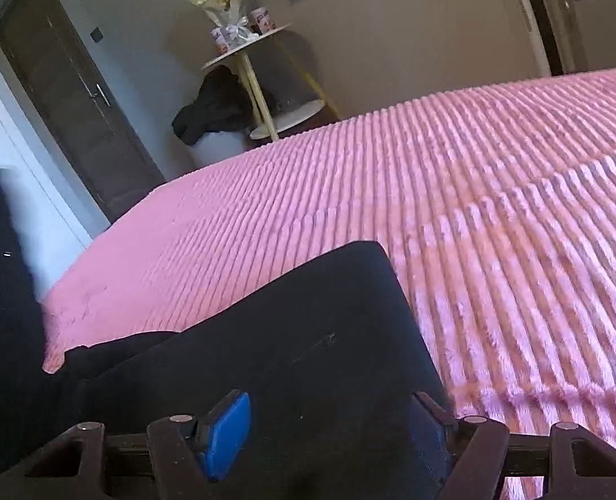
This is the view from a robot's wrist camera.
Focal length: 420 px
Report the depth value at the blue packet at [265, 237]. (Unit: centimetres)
not visible
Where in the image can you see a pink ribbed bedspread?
[574, 235]
